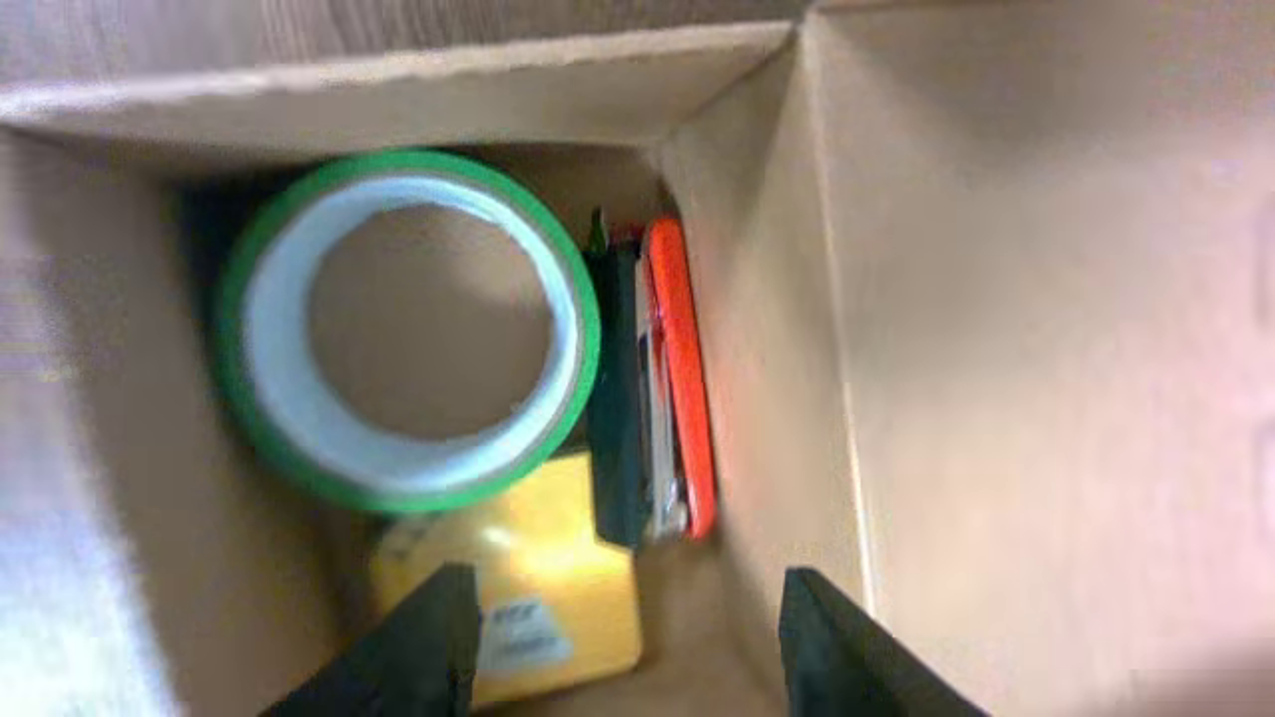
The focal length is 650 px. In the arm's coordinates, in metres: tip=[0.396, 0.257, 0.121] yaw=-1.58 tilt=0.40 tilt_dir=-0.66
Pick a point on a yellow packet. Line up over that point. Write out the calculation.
Yellow packet: pixel (509, 586)
Where the gripper would land: (559, 455)
Error right in the picture ≈ -0.013 m
Error up in the picture ≈ -0.051 m
Picture right, in the arm's axes = (cos(yaw), sin(yaw)) = (cos(-1.58), sin(-1.58)) = (-0.009, -1.000)
Picture up, in the arm's axes = (-sin(yaw), cos(yaw)) = (1.000, -0.009)
Move = error right × picture right + error up × picture up = -0.013 × (-0.009, -1.000) + (-0.051) × (1.000, -0.009) = (-0.051, 0.013) m
Target = tip + move = (0.396, 0.257) + (-0.051, 0.013) = (0.345, 0.270) m
Length of the move = √((-0.051)² + 0.013²) = 0.053 m
Lined up before the move (within 0.02 m)? 0.053 ≥ 0.02, so no
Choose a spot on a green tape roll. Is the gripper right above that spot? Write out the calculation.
Green tape roll: pixel (409, 329)
Where the gripper would land: (559, 455)
Error right in the picture ≈ -0.041 m
Error up in the picture ≈ 0.030 m
Picture right, in the arm's axes = (cos(yaw), sin(yaw)) = (cos(-1.58), sin(-1.58)) = (-0.009, -1.000)
Picture up, in the arm's axes = (-sin(yaw), cos(yaw)) = (1.000, -0.009)
Move = error right × picture right + error up × picture up = -0.041 × (-0.009, -1.000) + 0.030 × (1.000, -0.009) = (0.030, 0.041) m
Target = tip + move = (0.396, 0.257) + (0.030, 0.041) = (0.426, 0.298) m
Length of the move = √(0.030² + 0.041²) = 0.051 m
Lined up (within 0.02 m)? 0.051 ≥ 0.02, so no
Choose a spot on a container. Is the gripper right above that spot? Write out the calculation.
Container: pixel (957, 299)
Where the gripper would land: (559, 455)
Error right in the picture ≈ 0.078 m
Error up in the picture ≈ 0.042 m
Picture right, in the arm's axes = (cos(yaw), sin(yaw)) = (cos(-1.58), sin(-1.58)) = (-0.009, -1.000)
Picture up, in the arm's axes = (-sin(yaw), cos(yaw)) = (1.000, -0.009)
Move = error right × picture right + error up × picture up = 0.078 × (-0.009, -1.000) + 0.042 × (1.000, -0.009) = (0.041, -0.078) m
Target = tip + move = (0.396, 0.257) + (0.041, -0.078) = (0.437, 0.179) m
Length of the move = √(0.041² + (-0.078)²) = 0.088 m
Lined up (within 0.02 m)? 0.088 ≥ 0.02, so no
